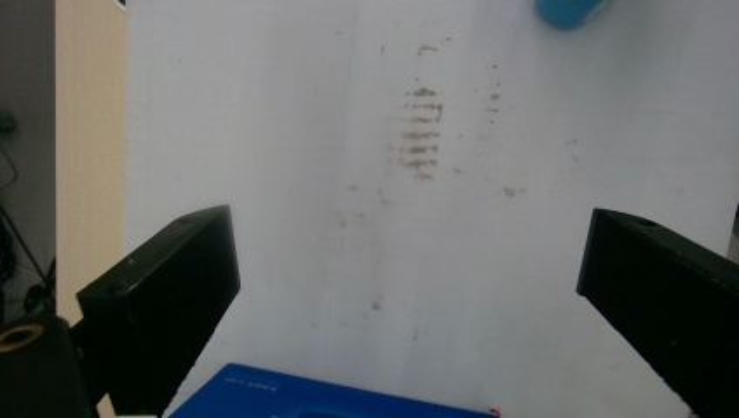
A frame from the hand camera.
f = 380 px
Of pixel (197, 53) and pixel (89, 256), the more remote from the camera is pixel (89, 256).
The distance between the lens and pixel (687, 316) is 6.5cm.
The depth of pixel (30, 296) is 123.9cm.
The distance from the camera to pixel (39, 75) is 114.6cm.
